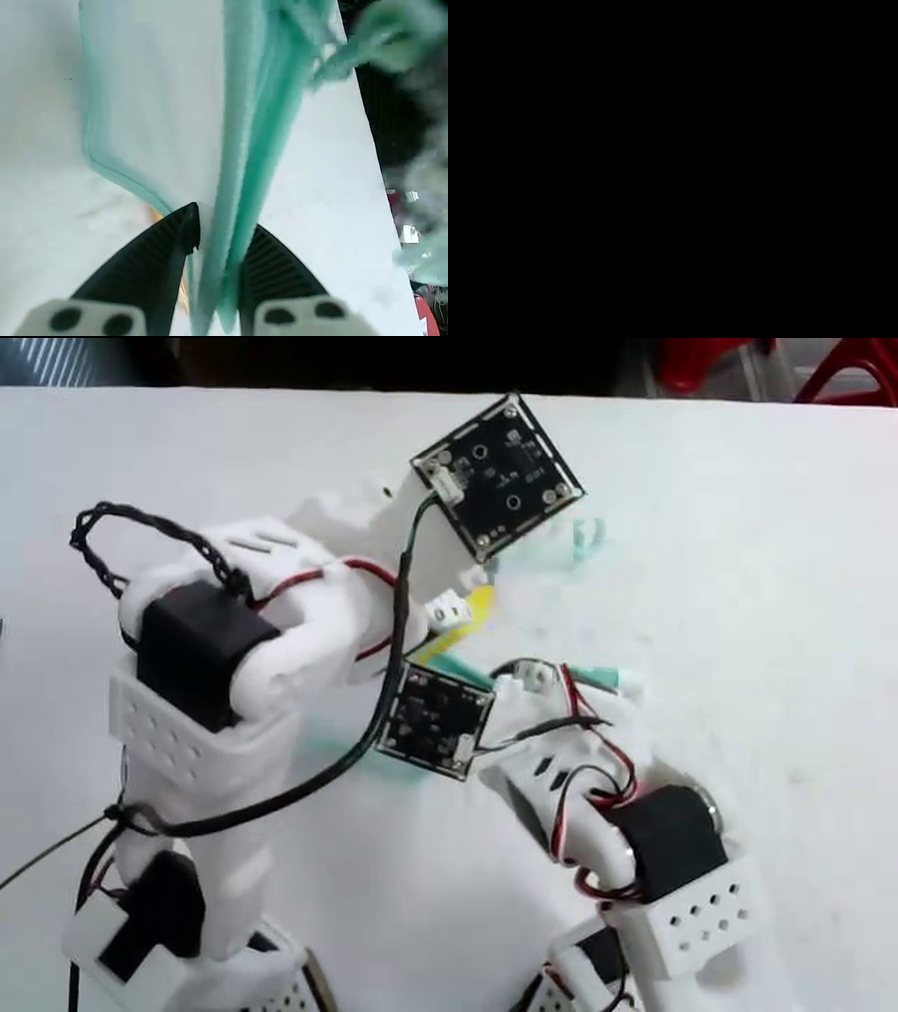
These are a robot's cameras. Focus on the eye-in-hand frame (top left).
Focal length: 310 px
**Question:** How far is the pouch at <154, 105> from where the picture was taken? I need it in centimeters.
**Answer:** 25.4 centimeters

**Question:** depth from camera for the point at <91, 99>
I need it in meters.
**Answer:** 0.250 meters

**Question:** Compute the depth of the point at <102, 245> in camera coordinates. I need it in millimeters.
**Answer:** 242 millimeters

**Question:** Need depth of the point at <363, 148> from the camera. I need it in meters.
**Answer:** 0.422 meters

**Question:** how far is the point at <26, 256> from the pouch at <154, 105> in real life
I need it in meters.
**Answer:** 0.141 meters

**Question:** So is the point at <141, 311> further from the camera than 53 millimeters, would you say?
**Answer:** yes

